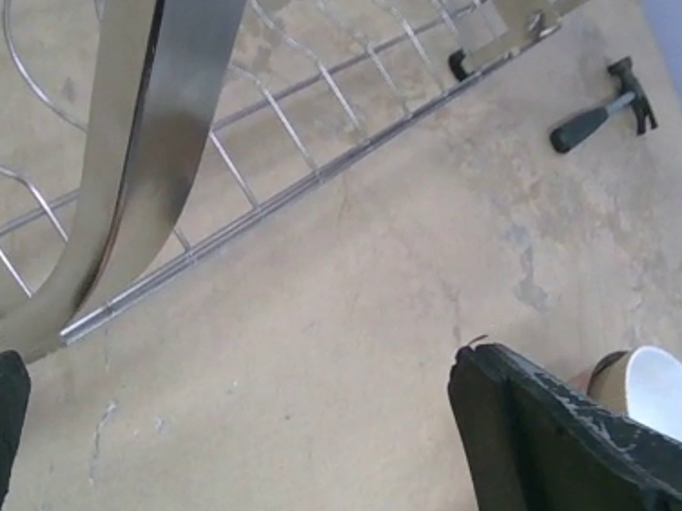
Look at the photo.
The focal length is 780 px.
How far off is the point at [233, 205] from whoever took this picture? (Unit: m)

The depth is 0.346m.

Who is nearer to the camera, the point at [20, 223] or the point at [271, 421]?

The point at [20, 223], it seems.

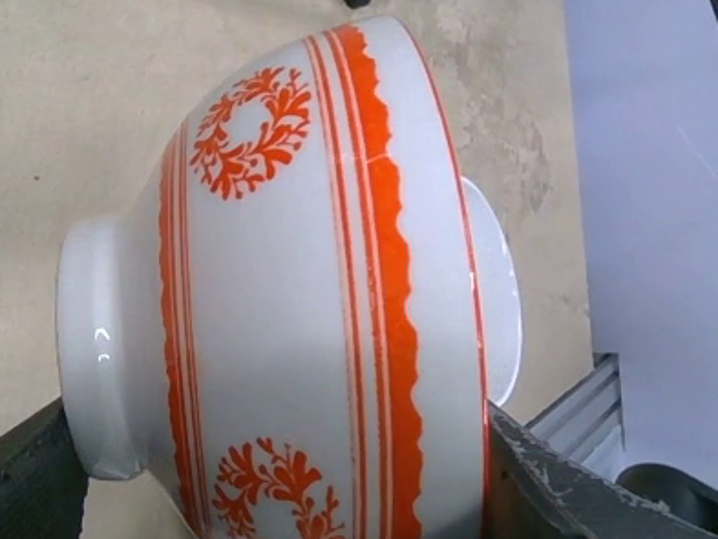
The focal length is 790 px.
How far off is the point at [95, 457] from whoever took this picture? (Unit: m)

The depth is 0.119m.

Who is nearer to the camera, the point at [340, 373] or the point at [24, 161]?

The point at [340, 373], it seems.

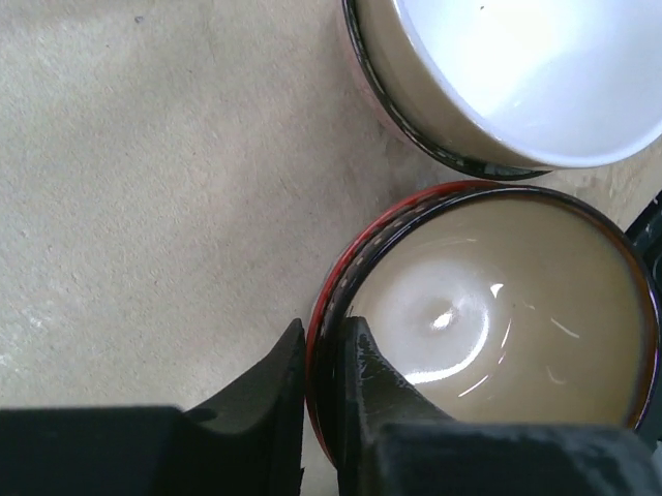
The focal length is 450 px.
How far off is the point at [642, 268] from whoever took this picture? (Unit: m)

The depth is 0.137m.

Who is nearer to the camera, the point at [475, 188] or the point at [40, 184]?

The point at [475, 188], it seems.

